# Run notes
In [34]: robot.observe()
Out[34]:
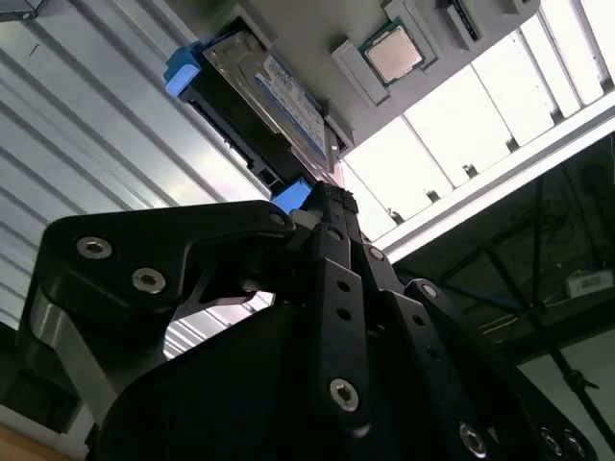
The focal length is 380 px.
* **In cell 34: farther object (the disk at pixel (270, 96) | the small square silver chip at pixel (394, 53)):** The small square silver chip
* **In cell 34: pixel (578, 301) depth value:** 1.454 meters
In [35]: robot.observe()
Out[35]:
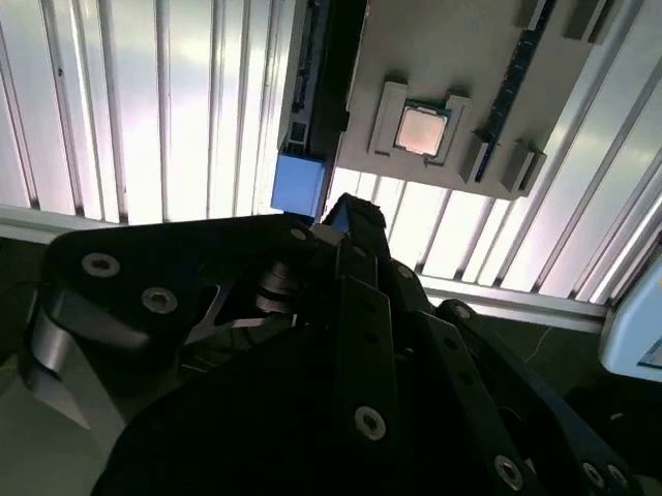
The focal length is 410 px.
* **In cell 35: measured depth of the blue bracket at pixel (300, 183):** 0.179 meters
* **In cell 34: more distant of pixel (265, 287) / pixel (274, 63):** Pixel (274, 63)
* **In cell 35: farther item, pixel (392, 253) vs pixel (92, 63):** Pixel (392, 253)
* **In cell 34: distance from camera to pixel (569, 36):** 0.287 meters
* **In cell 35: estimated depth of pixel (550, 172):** 0.340 meters
